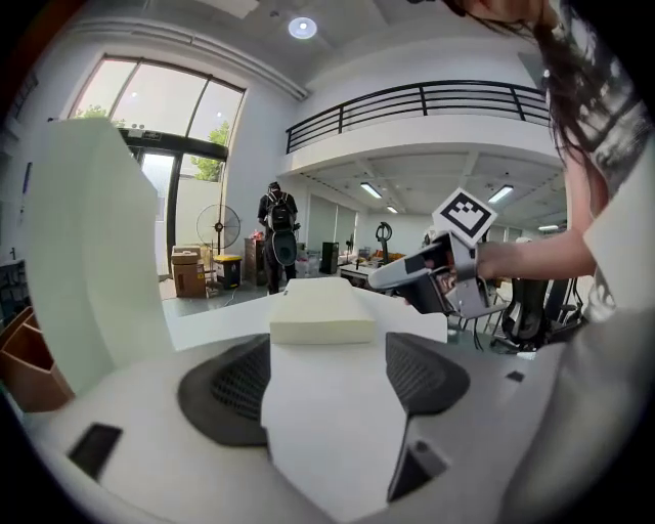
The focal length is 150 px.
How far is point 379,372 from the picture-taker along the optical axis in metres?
0.251

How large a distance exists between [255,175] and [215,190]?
34.71 inches

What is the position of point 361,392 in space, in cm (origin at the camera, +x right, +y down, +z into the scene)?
(5.7, 22.5, 20.6)

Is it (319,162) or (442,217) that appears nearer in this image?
(442,217)

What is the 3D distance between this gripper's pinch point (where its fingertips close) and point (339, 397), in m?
0.191

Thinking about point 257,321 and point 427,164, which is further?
point 427,164

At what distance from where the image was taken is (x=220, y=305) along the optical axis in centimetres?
175.3

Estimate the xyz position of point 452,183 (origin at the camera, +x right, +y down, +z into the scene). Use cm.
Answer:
(299.3, -180.2, 286.1)

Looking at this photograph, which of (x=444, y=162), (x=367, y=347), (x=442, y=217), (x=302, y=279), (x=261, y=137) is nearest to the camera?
(x=442, y=217)

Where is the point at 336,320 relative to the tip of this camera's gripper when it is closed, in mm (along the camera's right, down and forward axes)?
(10, 82, 212)

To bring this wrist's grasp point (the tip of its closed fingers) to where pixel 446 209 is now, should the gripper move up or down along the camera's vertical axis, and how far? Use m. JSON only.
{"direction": "up", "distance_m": 0.118}

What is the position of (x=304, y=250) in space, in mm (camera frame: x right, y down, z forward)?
(-632, -234, 4135)

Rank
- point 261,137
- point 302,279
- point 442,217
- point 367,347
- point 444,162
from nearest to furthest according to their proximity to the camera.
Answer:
point 442,217
point 367,347
point 302,279
point 444,162
point 261,137

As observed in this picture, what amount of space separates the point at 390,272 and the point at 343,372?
0.214 meters

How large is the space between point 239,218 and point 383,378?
3.308m

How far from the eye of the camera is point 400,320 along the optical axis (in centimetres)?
44.6

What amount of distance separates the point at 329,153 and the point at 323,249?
2.857 m

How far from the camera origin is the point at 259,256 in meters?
2.539

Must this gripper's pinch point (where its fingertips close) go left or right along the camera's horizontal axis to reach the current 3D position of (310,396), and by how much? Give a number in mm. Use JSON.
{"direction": "left", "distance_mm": 35}

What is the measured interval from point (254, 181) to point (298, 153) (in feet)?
3.610

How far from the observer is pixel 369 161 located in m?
2.696

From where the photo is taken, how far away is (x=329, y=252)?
15.409ft

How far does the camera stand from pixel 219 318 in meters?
0.372

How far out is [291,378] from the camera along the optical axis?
229 millimetres

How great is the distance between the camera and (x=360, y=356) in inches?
11.61

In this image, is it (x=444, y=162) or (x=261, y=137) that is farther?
(x=261, y=137)

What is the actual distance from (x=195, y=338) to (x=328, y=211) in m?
5.060
